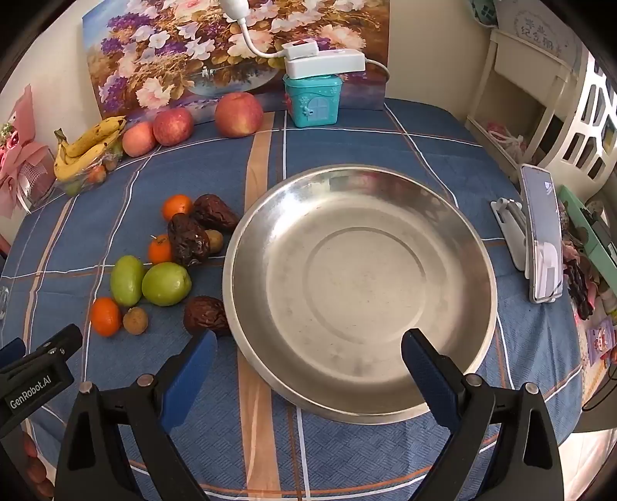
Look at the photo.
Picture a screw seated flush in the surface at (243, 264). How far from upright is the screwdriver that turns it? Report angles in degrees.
57
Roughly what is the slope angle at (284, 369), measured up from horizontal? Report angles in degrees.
60
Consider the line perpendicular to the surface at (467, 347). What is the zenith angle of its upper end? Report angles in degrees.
65
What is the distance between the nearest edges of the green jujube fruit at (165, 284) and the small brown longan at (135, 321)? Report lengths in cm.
1.2
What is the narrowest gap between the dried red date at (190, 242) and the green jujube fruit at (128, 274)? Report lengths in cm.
4.2
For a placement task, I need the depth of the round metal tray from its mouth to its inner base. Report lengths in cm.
3.0
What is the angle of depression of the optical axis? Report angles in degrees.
58
